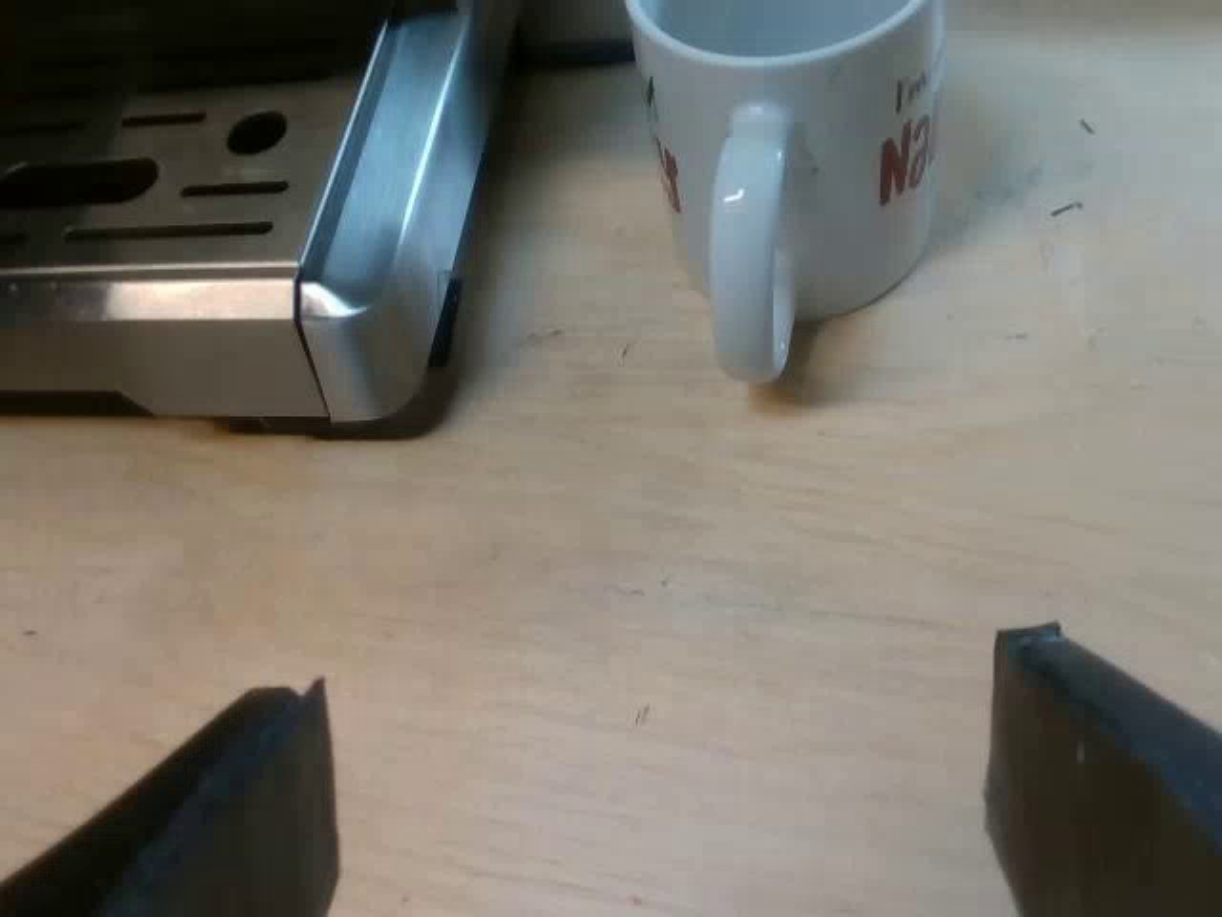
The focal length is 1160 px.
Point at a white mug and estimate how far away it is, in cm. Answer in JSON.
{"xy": [793, 144], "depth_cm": 28.8}
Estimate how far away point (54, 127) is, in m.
0.372
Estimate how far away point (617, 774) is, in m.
0.286
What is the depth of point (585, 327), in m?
0.366
